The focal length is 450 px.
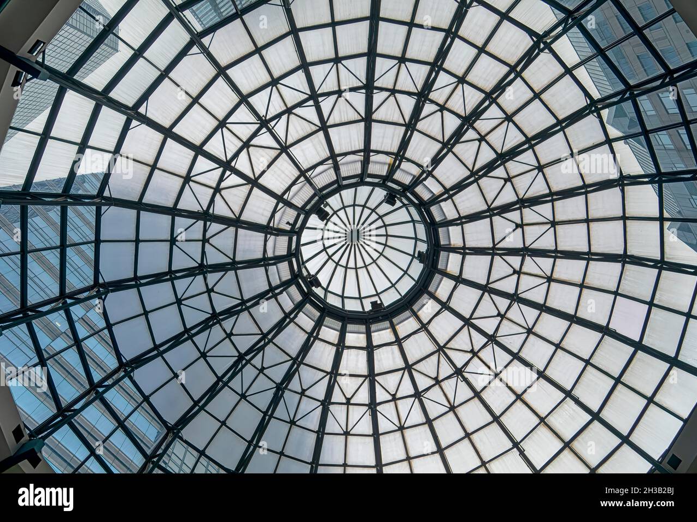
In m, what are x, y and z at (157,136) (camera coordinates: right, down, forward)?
(-9.49, -6.19, 22.40)

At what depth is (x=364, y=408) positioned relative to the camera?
30.6m

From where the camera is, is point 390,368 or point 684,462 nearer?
point 684,462

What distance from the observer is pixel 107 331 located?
24.4 metres

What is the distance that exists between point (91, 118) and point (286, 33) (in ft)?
31.7

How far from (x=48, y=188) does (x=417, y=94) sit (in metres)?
18.7

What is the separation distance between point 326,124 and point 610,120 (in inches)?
588

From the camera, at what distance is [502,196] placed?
92.4ft

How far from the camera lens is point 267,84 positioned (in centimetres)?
2335

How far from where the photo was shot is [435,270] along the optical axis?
97.4 ft

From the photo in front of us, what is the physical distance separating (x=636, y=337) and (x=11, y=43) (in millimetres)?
30881

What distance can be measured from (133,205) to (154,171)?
2153 mm

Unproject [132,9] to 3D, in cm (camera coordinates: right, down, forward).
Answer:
(-841, -977, 1753)

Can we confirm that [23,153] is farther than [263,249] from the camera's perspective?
No

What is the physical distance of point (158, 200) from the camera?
2462cm

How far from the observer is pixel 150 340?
26.1 meters

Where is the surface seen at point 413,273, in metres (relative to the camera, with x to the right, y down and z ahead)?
(4.39, 0.84, 30.84)

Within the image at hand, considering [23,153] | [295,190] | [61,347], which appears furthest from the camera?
[295,190]

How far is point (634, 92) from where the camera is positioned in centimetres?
2068

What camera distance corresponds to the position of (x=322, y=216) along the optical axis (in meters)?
29.4

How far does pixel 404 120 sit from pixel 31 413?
26852 millimetres

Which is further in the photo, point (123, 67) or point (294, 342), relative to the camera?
point (294, 342)

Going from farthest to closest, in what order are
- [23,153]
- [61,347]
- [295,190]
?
1. [295,190]
2. [61,347]
3. [23,153]
